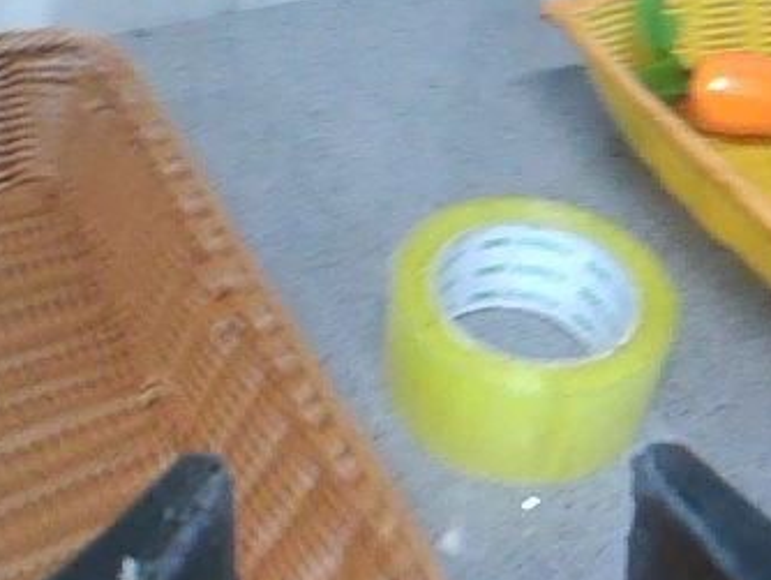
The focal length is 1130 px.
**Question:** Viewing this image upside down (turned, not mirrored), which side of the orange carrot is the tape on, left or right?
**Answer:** Right.

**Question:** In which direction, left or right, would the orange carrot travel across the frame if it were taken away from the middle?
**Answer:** Right.

